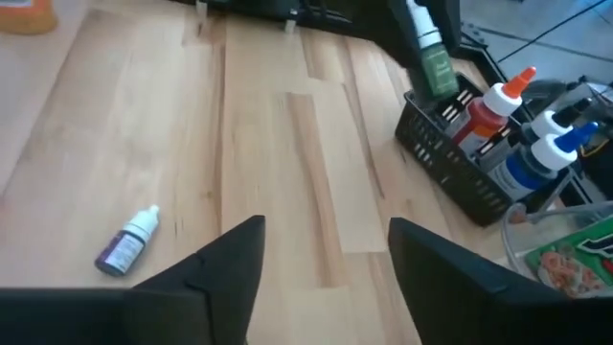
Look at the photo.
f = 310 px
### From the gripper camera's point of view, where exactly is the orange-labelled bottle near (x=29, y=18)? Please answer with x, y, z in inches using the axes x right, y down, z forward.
(-9.3, -5.3, 10.5)

